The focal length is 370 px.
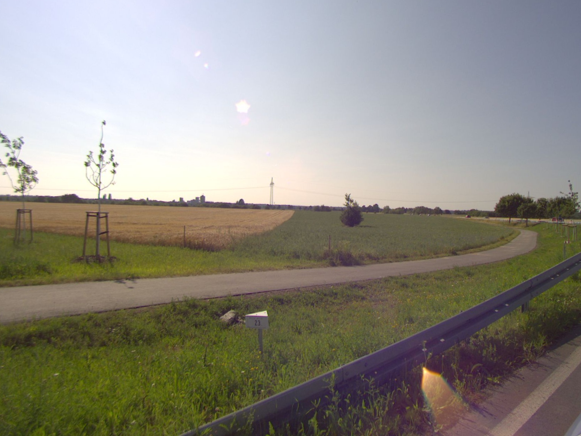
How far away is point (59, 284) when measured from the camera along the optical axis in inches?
369

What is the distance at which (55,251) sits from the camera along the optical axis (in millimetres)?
15574

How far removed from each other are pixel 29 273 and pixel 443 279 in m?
12.8

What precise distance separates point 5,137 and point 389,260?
21.2 m

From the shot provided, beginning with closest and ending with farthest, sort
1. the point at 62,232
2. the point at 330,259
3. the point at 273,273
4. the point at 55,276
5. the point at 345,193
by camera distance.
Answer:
the point at 55,276
the point at 273,273
the point at 330,259
the point at 62,232
the point at 345,193

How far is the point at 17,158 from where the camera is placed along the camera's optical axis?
20621 mm

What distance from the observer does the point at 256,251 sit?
1857 centimetres

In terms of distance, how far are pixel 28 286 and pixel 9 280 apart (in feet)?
3.08

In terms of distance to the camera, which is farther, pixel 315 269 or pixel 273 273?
pixel 315 269

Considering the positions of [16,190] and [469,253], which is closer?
[16,190]

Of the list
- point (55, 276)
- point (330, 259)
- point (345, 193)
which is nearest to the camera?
point (55, 276)

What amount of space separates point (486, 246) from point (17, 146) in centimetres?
3502

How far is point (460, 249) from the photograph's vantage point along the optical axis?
28.9 m

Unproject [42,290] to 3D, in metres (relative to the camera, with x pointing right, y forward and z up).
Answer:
(-5.43, 8.49, -1.53)

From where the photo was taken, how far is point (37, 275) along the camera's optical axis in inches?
404

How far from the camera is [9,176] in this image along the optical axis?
20.7 meters

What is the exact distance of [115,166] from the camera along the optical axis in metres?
14.5

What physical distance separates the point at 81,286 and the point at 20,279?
1871mm

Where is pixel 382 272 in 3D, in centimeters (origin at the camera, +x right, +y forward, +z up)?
(349, 1394, -197)

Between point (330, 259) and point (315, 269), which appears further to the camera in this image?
point (330, 259)

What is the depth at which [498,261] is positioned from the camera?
20.1m

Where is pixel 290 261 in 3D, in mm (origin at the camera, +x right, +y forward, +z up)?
(38, 16039, -1790)

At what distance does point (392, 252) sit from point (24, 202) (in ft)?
66.9
